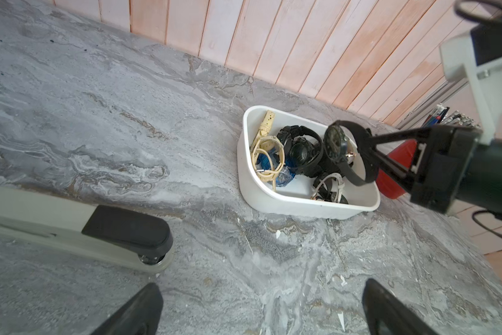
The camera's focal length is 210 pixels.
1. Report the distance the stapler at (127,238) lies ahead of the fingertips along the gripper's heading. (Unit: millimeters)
64
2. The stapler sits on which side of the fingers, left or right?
left
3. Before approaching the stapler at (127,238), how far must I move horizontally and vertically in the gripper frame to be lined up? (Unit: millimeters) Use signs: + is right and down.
[-109, 32]
